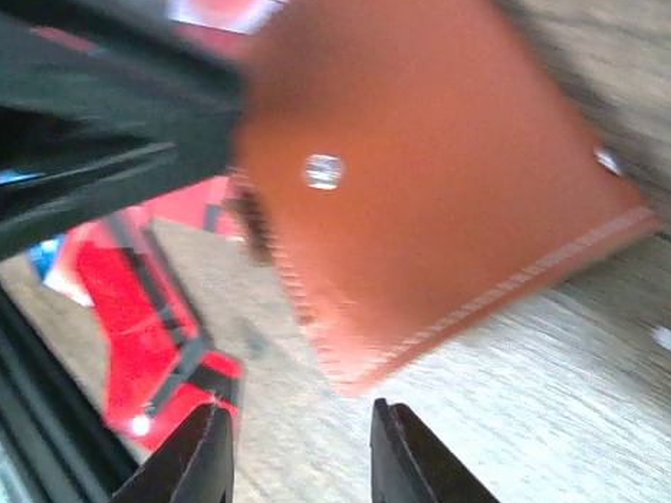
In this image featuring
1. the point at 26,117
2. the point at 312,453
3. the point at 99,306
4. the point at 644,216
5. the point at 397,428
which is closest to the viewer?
the point at 397,428

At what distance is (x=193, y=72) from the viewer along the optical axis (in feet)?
0.422

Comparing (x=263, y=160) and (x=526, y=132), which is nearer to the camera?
(x=526, y=132)

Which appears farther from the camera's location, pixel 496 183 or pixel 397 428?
pixel 496 183

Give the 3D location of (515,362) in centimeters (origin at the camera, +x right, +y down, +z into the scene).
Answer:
(4.5, 2.8, 14.6)

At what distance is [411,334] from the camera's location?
0.132m

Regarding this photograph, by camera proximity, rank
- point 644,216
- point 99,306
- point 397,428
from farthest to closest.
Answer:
point 99,306 → point 644,216 → point 397,428

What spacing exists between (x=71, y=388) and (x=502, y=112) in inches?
10.44

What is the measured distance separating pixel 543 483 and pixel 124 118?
0.426 ft

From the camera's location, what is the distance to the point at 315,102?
15.2 centimetres

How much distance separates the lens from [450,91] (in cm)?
13.7

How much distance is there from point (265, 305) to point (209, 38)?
10.4 cm

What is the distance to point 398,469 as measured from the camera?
7.8cm

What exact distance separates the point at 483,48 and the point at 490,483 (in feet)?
0.361

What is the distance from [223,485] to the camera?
3.74 inches

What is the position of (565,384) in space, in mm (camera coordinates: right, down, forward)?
(55, 32, 139)

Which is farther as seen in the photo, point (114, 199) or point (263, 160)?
point (263, 160)

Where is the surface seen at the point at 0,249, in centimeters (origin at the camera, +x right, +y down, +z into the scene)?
(-7.6, 0.0, 12.2)

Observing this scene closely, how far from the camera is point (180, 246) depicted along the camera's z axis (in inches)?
8.80

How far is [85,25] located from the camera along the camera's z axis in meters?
0.121

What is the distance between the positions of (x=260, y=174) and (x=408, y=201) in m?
0.044

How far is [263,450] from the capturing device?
19.9 cm

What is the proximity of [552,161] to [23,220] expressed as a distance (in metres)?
0.118
